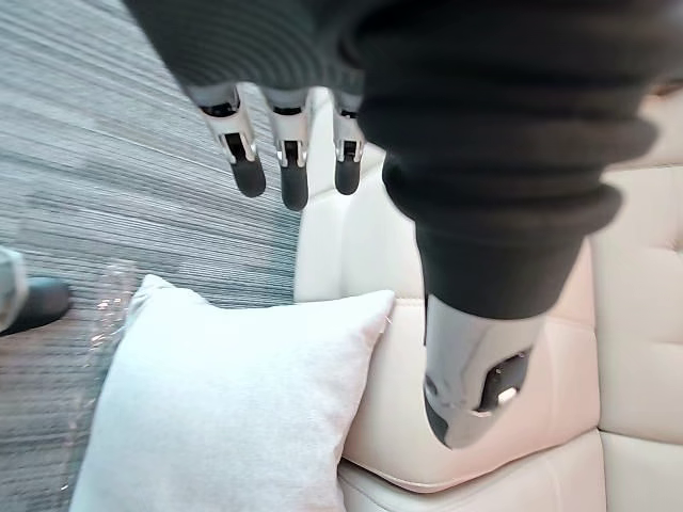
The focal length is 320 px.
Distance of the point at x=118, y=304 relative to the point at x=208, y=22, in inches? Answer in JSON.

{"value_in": 20.3}

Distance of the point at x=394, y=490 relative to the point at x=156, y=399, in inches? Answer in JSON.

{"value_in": 11.2}

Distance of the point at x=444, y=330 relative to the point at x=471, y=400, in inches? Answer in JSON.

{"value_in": 1.0}

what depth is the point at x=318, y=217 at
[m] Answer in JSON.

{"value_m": 0.620}

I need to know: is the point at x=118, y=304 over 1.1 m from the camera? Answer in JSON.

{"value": false}

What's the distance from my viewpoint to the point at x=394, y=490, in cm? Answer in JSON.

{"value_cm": 35.6}

